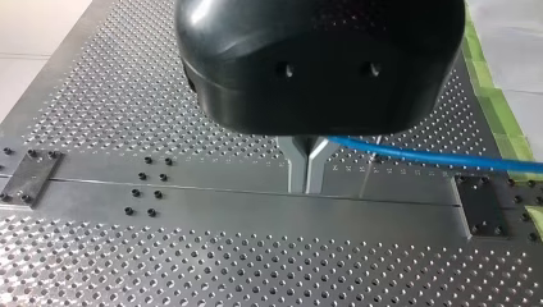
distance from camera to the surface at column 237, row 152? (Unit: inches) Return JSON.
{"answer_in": 23.3}

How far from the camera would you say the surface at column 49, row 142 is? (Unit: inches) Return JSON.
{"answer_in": 23.5}

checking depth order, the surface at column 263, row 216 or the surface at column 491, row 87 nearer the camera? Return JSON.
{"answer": "surface at column 263, row 216"}

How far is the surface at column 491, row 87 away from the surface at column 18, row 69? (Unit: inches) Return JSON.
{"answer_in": 34.0}

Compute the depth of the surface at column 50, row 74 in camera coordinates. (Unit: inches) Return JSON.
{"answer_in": 27.8}

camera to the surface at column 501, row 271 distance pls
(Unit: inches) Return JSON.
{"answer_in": 18.6}

